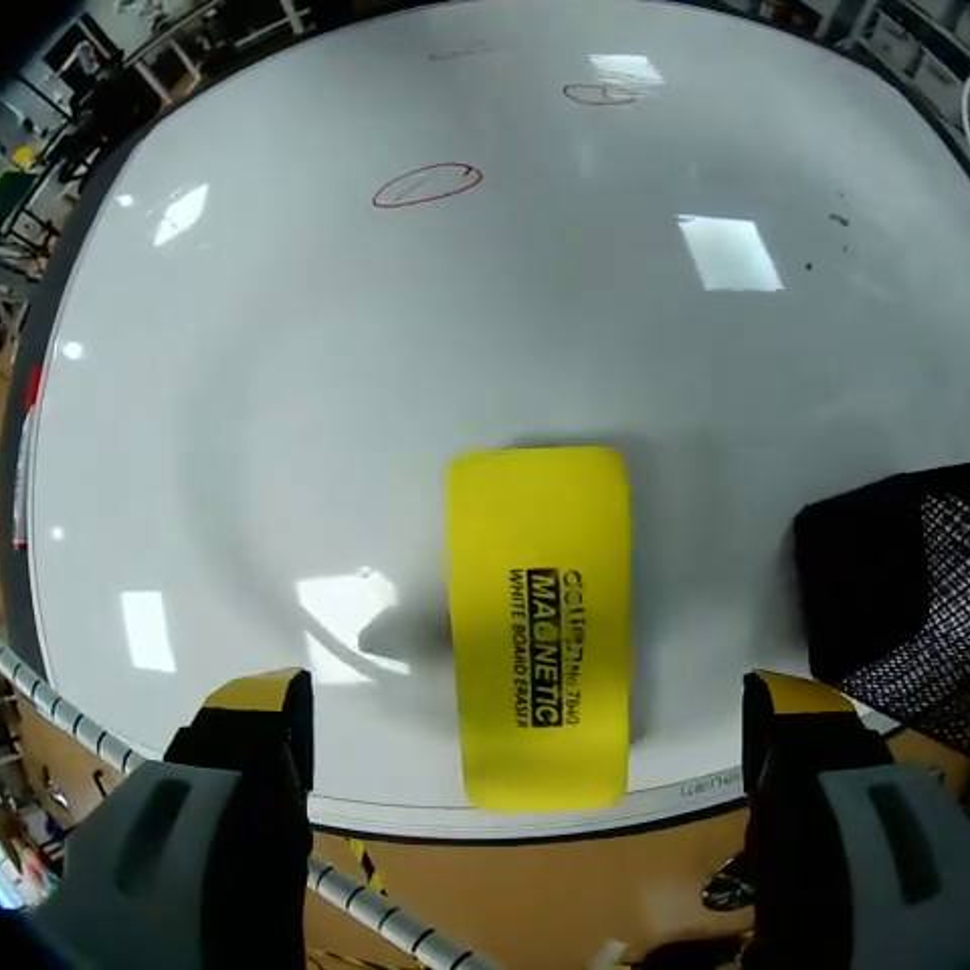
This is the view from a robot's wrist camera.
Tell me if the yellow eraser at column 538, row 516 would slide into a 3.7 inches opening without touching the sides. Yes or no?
Yes.
